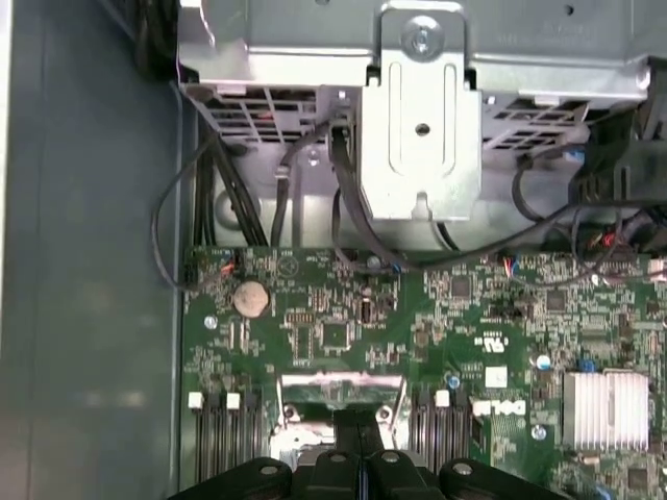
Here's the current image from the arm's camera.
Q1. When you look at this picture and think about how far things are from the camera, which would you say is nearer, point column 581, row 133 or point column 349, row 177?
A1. point column 349, row 177

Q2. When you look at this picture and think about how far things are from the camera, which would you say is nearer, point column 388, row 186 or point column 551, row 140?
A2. point column 388, row 186

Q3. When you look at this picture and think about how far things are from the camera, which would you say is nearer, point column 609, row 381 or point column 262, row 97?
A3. point column 262, row 97

